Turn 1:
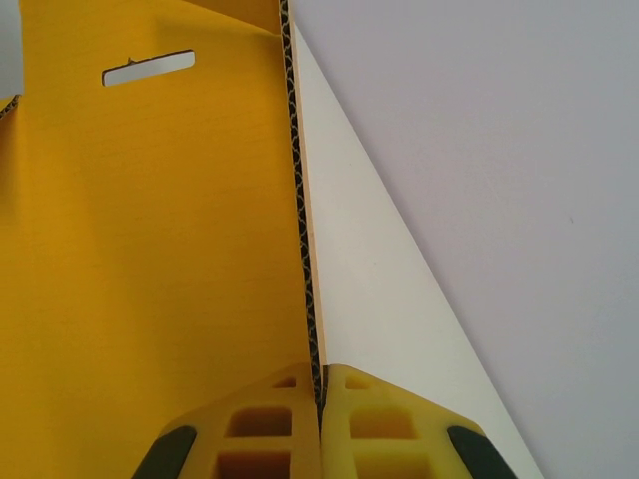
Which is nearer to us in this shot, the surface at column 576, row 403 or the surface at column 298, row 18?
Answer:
The surface at column 576, row 403.
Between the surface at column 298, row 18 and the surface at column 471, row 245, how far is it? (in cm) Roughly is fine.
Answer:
38 cm.
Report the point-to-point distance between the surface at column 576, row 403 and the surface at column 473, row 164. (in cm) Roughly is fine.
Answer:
31 cm.
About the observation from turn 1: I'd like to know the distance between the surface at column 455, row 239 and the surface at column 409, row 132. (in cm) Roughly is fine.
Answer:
15 cm.
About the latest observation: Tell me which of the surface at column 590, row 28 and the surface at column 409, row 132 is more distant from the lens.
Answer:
The surface at column 409, row 132.
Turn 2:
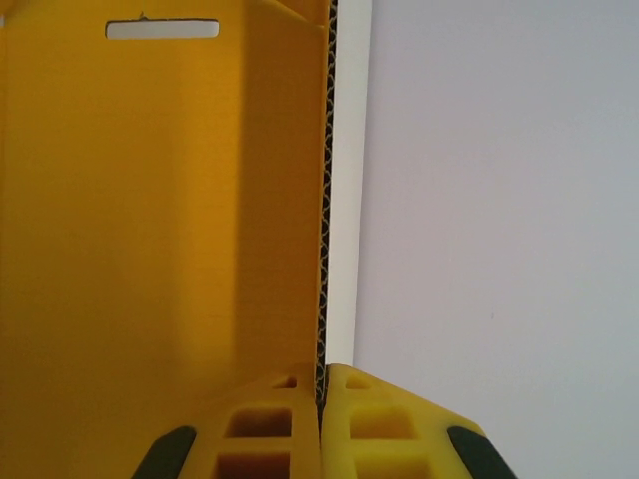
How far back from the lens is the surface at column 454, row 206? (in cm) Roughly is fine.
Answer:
48 cm.
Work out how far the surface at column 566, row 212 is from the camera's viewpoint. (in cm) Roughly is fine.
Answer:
43 cm.
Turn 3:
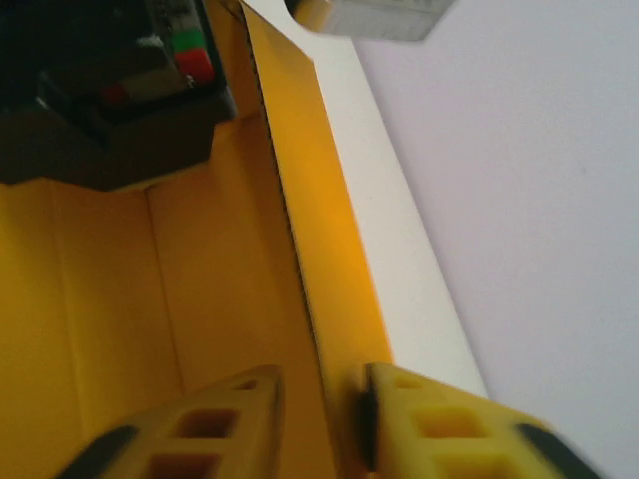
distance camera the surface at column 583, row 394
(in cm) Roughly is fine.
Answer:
46 cm.
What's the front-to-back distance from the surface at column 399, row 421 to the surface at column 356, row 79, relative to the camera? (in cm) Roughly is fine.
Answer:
36 cm.
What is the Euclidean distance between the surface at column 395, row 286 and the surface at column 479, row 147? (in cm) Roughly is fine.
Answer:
18 cm.
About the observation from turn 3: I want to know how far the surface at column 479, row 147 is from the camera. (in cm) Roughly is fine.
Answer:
42 cm.
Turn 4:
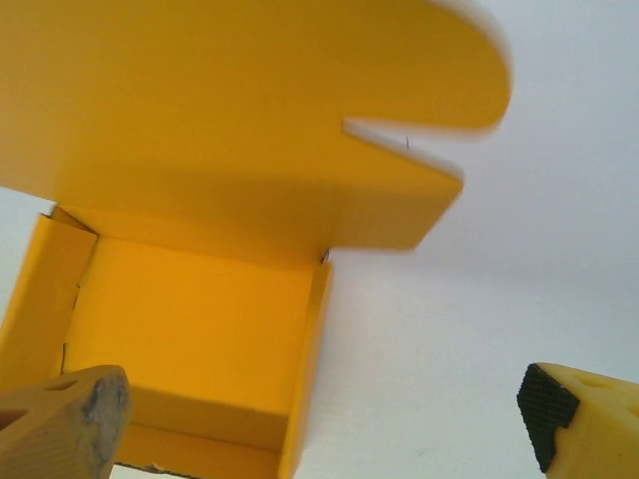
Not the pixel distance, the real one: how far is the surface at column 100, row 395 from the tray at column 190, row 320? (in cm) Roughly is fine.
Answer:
14 cm.
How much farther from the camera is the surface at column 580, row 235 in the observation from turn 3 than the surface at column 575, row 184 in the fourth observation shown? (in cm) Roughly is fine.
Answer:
15 cm.
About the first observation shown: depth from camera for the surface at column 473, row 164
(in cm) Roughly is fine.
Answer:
45 cm.
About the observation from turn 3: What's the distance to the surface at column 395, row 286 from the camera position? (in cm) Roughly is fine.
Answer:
38 cm.
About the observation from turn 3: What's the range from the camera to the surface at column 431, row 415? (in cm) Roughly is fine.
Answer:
7 cm.
